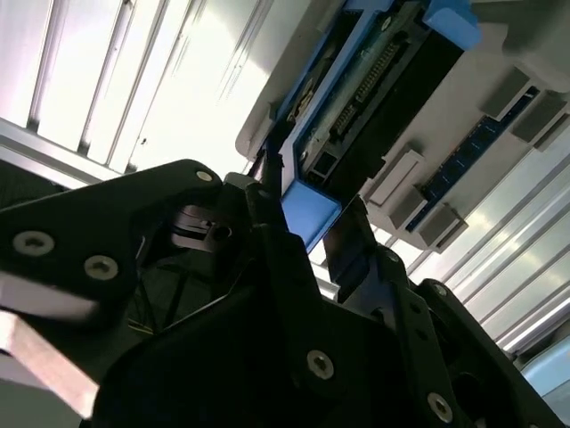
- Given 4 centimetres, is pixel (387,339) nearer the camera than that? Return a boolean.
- False
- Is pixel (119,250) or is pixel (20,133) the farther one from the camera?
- Pixel (20,133)
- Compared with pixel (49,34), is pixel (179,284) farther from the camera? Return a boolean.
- True
